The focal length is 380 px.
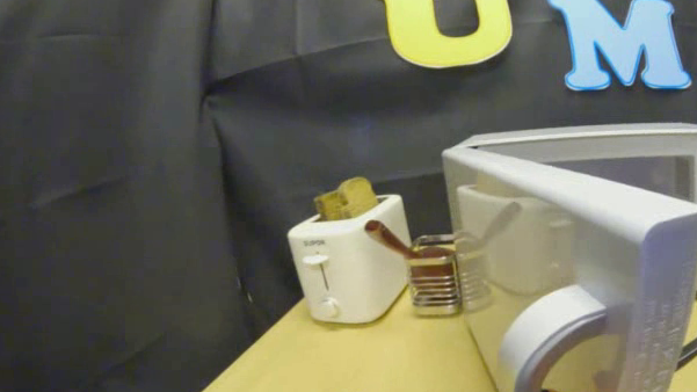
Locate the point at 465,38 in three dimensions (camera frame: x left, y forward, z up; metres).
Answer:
(-0.255, 0.792, 0.439)

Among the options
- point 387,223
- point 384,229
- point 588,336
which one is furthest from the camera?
point 387,223

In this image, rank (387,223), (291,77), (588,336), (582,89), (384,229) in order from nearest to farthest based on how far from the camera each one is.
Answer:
1. (588,336)
2. (384,229)
3. (387,223)
4. (582,89)
5. (291,77)

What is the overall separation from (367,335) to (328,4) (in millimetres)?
902

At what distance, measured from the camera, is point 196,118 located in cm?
89.3

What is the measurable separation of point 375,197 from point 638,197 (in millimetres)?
563

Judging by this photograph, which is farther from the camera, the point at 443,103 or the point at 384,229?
the point at 443,103

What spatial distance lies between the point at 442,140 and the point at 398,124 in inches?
4.39

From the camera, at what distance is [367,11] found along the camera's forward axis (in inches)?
33.58

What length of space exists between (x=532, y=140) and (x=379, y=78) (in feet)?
1.80

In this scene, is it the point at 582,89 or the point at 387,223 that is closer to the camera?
the point at 387,223

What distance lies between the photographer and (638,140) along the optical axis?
1.090ft

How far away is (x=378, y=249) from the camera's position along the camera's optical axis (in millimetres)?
550

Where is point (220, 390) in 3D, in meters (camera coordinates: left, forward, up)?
(0.188, 0.414, -0.279)

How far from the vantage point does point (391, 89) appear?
2.774ft

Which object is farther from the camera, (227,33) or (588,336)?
(227,33)

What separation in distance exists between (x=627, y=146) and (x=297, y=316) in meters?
0.58

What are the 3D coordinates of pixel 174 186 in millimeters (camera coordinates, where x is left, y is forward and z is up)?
(424, 830, 37)

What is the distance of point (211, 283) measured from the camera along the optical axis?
0.87 meters

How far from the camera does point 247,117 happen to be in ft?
3.05

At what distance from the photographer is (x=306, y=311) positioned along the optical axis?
2.060 ft

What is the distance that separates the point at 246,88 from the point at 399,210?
0.57 m

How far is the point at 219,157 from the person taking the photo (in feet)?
3.11
